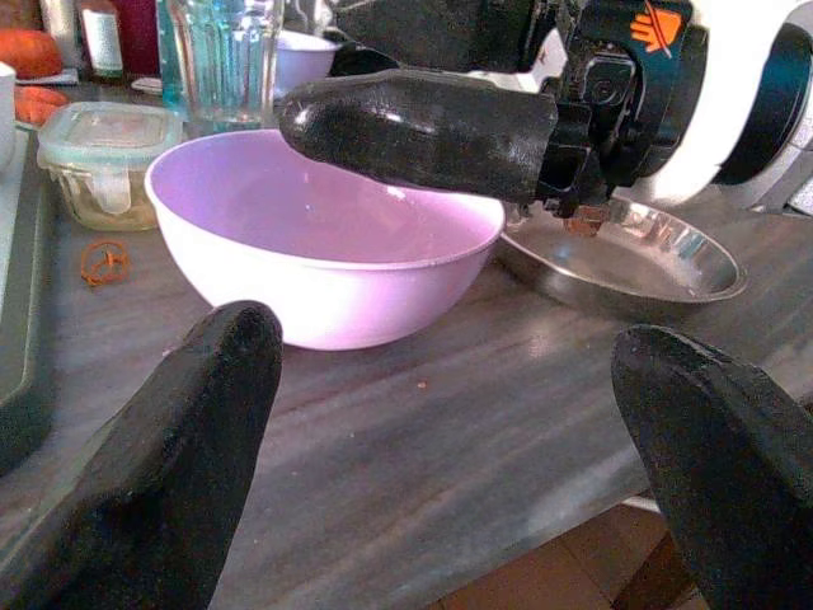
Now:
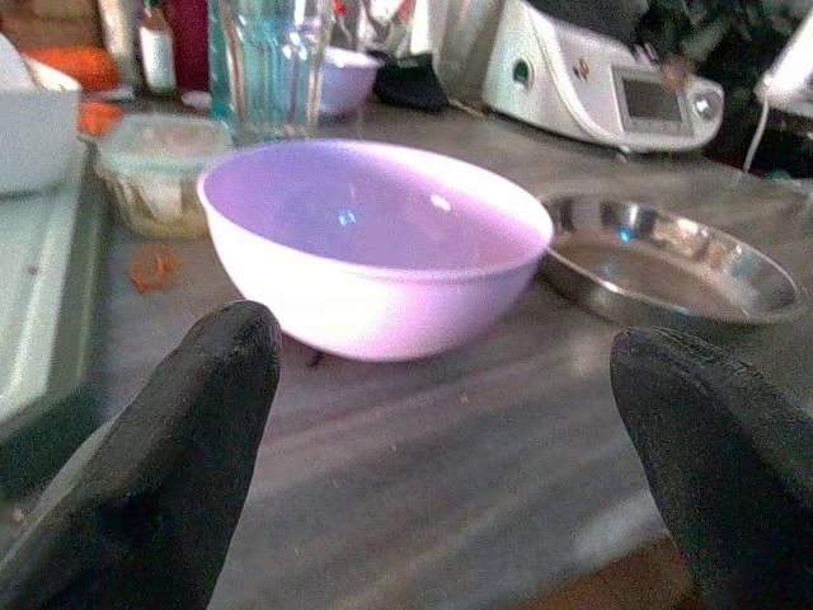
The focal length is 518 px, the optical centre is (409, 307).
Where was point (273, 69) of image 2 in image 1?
[225, 54]
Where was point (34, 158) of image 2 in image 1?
out of view
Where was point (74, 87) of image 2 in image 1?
[10, 74]
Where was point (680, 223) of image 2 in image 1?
[631, 207]
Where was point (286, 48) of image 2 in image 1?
[237, 33]
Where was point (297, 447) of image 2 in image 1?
hidden
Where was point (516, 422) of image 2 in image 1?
[472, 406]
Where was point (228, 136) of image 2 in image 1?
[178, 124]
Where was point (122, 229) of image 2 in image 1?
[68, 222]
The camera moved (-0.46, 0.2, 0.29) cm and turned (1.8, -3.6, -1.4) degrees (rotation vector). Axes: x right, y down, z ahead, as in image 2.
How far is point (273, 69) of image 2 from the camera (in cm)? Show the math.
Match in image 1: (225, 54)
Lens distortion: small
Without the rotation = (225, 54) rotated by (-1.8, 3.6, 1.4) degrees = (269, 75)
Parallax in y = 75 - 69 = 6 px, too small to triangulate
Estimated depth ≈ 35.0 cm
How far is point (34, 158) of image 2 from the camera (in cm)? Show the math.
Match in image 1: out of view, so can't triangulate
Estimated depth ≈ 24.5 cm
